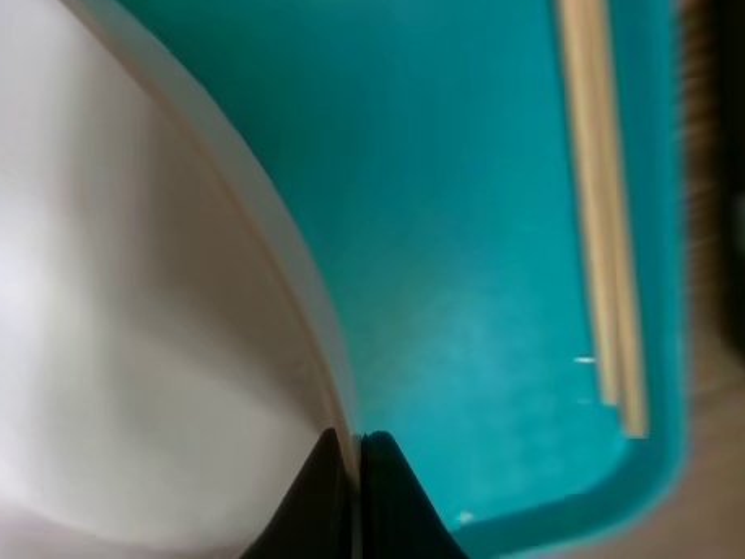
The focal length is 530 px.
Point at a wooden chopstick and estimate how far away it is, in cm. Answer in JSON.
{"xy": [592, 177], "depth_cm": 18.4}
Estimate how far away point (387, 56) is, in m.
0.166
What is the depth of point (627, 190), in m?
0.185
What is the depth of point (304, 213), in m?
0.184
